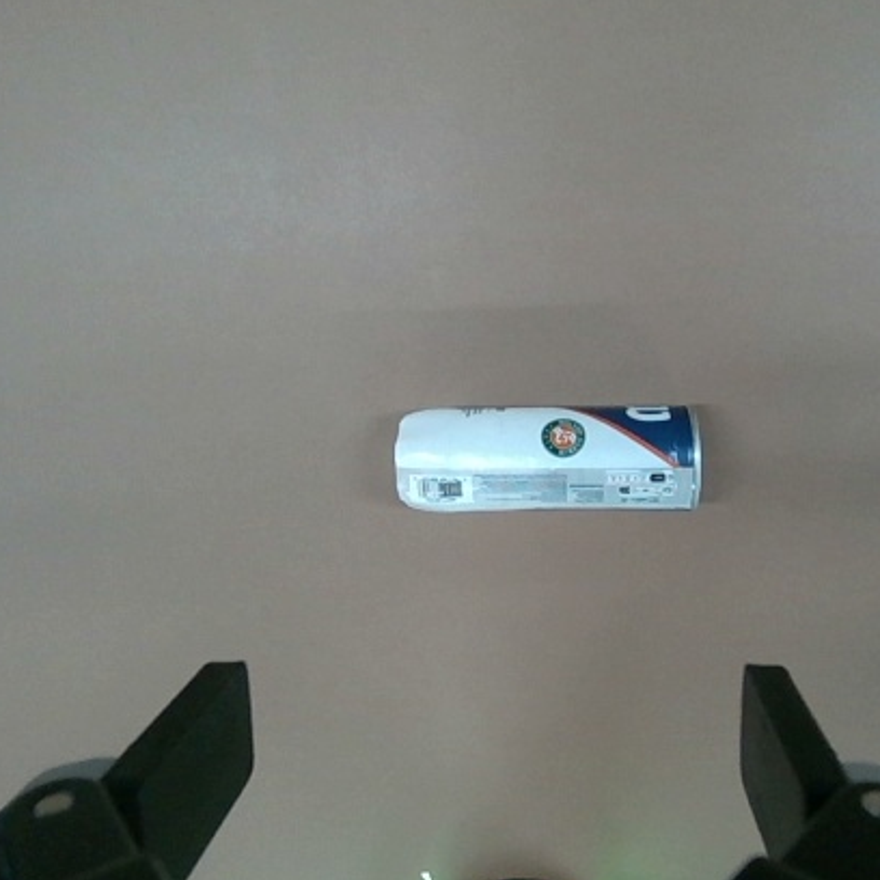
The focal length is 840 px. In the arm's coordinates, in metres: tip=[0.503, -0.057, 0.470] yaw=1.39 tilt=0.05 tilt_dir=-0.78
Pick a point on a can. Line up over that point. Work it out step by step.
Can: at (471, 458)
Going straight down, the gripper lands at: (552, 398)
Offset right in the image ≈ -0.054 m
Offset up in the image ≈ -0.030 m
Image right, in the arm's axes = (cos(yaw), sin(yaw)) = (cos(1.39), sin(1.39)) = (0.180, 0.984)
Image up, in the arm's axes = (-sin(yaw), cos(yaw)) = (-0.984, 0.180)
Move = offset right × image right + offset up × image up = -0.054 × (0.180, 0.984) + (-0.030) × (-0.984, 0.180) = (0.020, -0.059) m
Goal = tip + move = (0.503, -0.057) + (0.020, -0.059) = (0.523, -0.116) m
Length of the move = √(0.020² + (-0.059)²) = 0.062 m
Lined up to begin with (within 0.02 m)? 0.062 ≥ 0.02, so no
